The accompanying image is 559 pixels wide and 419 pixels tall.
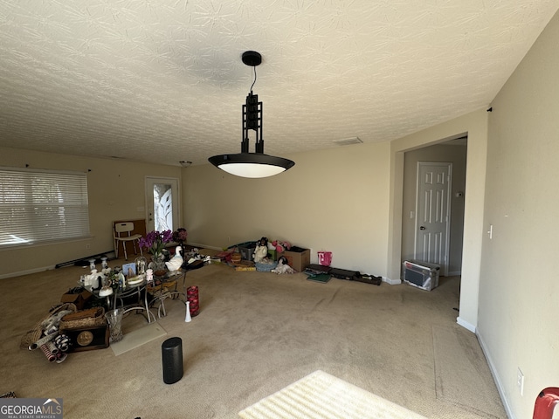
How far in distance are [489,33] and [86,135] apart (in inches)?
178

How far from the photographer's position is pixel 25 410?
161 cm

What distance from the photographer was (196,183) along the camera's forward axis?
22.3 ft

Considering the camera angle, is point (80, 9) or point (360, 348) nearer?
point (80, 9)

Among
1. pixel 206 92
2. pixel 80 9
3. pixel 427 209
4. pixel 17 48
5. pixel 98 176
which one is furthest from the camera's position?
pixel 98 176

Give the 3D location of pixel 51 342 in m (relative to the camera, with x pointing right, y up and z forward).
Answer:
(-2.07, -1.21, 2.16)

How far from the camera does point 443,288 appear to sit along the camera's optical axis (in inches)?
146

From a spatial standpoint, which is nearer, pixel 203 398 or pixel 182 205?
pixel 203 398

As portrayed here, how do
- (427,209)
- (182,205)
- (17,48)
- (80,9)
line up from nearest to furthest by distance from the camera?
(80,9)
(17,48)
(427,209)
(182,205)

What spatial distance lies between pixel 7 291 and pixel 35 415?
3.22 metres

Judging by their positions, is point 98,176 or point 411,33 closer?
point 411,33

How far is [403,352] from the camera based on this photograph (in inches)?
87.4

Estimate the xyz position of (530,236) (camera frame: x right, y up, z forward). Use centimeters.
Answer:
(149, -16, 141)

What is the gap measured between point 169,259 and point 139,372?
52.9 inches

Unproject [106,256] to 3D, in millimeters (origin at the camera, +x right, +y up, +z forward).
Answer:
(-4011, -1081, 5496)

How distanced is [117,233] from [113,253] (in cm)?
49

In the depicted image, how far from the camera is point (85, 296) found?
2.91 m

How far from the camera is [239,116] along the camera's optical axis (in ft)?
8.86

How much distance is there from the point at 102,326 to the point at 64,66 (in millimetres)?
2229

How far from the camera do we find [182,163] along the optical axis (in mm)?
6281

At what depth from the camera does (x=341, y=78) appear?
1.80m

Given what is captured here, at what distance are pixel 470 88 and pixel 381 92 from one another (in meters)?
0.72

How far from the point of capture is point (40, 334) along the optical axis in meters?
2.24
